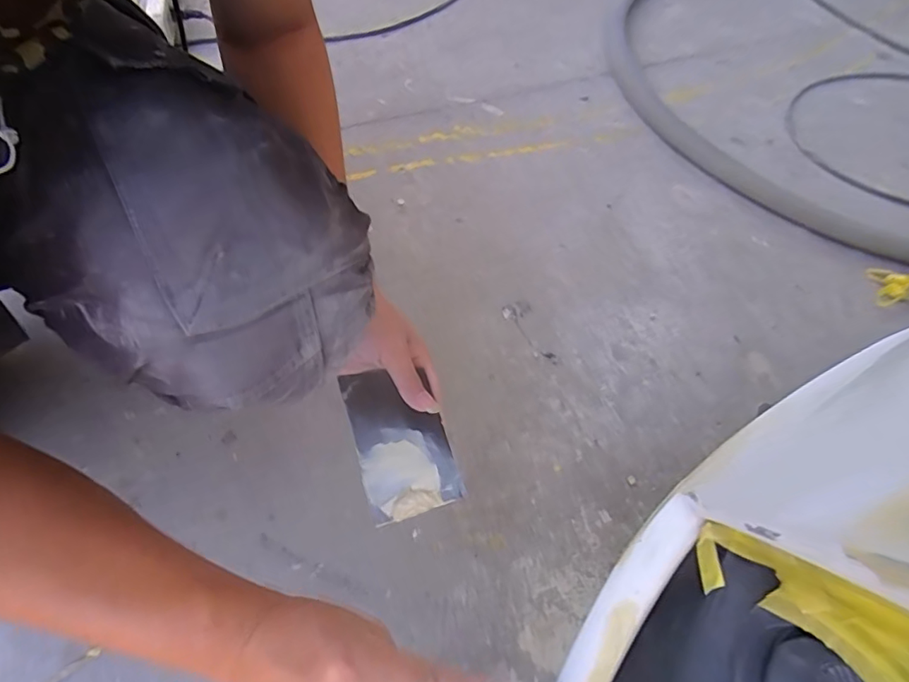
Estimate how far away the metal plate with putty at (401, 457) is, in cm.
41.8
